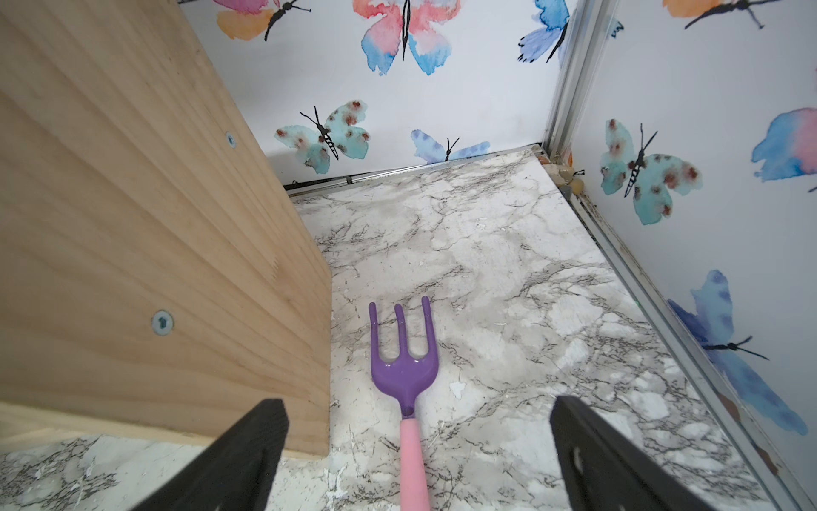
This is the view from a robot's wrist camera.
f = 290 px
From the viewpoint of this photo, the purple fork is 28.7 centimeters away.
